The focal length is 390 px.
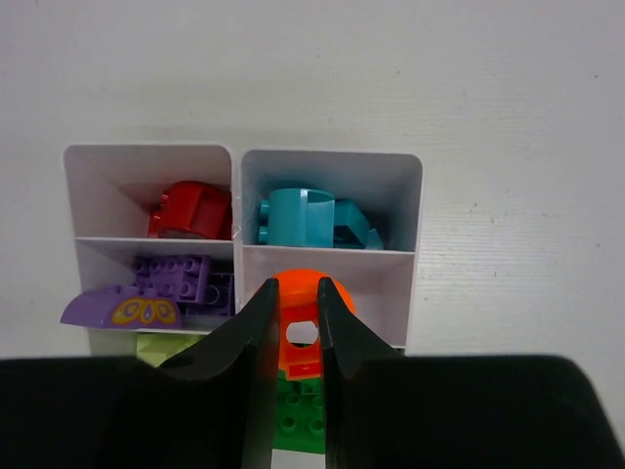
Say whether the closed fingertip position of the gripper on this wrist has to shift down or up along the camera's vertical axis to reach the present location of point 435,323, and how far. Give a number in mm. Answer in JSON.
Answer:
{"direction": "down", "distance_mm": 49}

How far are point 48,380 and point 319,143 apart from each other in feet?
1.053

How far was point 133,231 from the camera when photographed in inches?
10.81

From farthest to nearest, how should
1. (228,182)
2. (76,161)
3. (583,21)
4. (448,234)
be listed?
(583,21) → (448,234) → (228,182) → (76,161)

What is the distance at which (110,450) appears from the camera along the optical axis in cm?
3.0

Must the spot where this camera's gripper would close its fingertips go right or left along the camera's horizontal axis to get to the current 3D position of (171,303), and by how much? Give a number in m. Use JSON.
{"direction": "left", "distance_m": 0.086}

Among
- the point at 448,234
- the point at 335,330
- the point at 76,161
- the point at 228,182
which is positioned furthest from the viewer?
the point at 448,234

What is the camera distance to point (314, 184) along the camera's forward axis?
23.1 cm

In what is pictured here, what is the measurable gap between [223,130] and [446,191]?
0.203 meters

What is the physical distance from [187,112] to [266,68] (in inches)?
3.25

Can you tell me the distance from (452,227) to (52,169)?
35.8 cm

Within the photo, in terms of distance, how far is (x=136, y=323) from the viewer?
218 mm

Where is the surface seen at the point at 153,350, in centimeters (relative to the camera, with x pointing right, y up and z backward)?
(-10.3, -7.3, -24.7)

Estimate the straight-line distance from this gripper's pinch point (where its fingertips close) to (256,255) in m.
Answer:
0.076

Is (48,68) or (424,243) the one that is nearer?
(424,243)

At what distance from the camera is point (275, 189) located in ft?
0.758

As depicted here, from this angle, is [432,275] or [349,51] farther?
[349,51]

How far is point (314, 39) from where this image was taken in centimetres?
35.8

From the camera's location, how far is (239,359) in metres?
0.075

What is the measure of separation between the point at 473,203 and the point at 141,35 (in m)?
0.347

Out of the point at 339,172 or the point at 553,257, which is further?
the point at 553,257

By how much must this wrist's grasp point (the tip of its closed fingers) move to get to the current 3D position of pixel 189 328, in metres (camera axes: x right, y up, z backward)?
(-0.071, -0.037, -0.088)

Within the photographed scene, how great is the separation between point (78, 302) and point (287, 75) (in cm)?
25.4

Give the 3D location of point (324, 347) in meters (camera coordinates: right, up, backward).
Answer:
(0.002, -0.024, -0.085)

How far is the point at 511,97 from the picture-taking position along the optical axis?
1.105 ft

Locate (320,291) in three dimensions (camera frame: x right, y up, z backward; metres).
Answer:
(0.002, -0.018, -0.126)

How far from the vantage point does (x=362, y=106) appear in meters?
0.343
